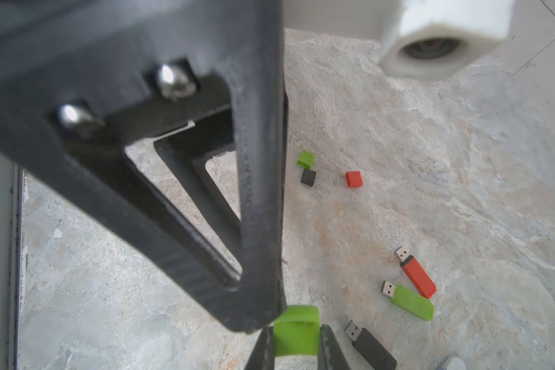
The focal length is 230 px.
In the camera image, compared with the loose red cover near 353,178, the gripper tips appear lower.
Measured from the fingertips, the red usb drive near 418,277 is 19.8 centimetres away.
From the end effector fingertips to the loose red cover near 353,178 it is 20.7 centimetres.
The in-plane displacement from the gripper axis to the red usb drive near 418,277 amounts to 12.8 centimetres to the right and 8.5 centimetres down.
